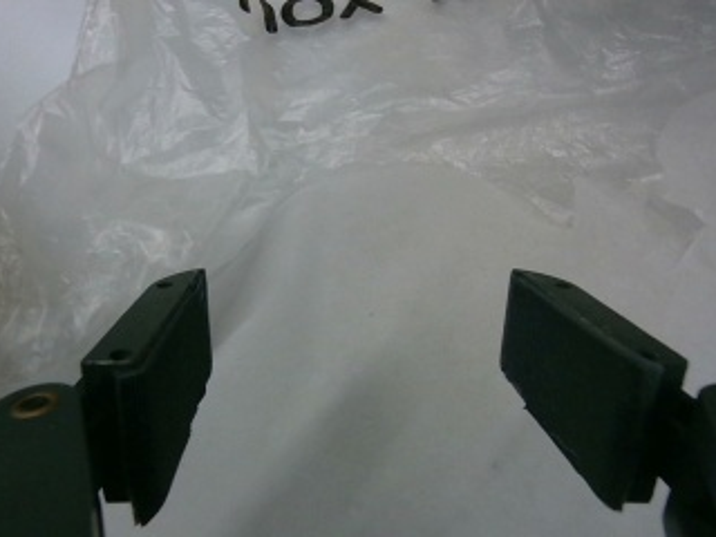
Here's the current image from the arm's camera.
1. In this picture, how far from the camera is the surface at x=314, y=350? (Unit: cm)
Somewhere near 16.0 cm.
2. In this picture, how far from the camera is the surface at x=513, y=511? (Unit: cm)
Somewhere near 13.3 cm.
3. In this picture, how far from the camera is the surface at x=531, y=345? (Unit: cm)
Somewhere near 9.5 cm.
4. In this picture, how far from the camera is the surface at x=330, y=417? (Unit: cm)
Somewhere near 14.9 cm.
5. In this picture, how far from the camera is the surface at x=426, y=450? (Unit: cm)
Somewhere near 14.2 cm.
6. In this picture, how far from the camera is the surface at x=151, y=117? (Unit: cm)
Somewhere near 21.6 cm.
